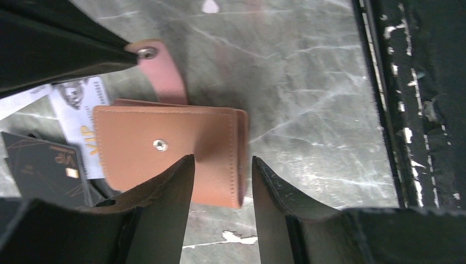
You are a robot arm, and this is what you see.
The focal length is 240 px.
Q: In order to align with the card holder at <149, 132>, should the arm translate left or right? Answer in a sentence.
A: The answer is left.
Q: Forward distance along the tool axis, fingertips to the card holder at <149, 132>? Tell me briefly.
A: 1.8 cm ahead.
